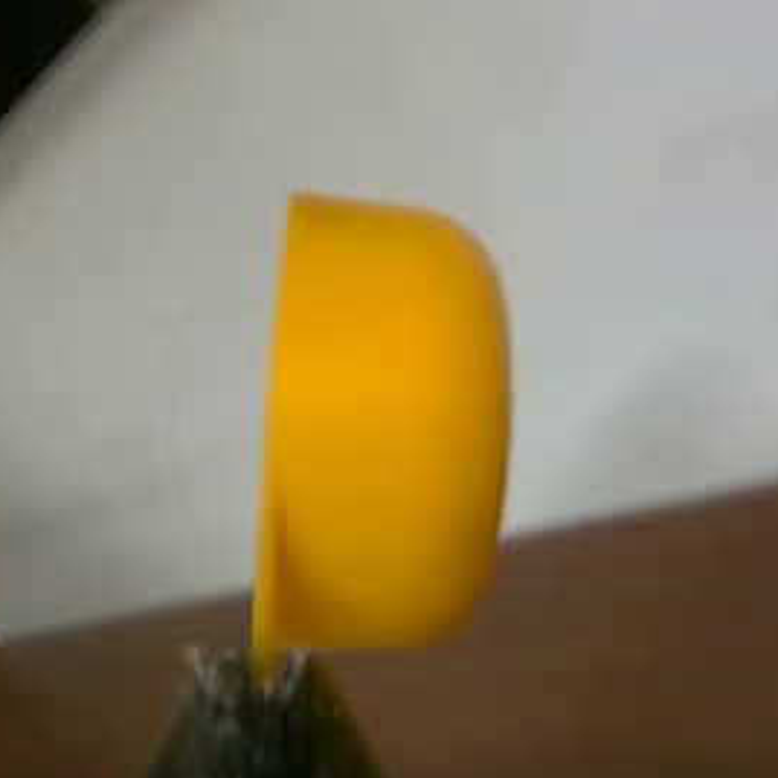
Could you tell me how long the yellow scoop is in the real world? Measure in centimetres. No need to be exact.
5
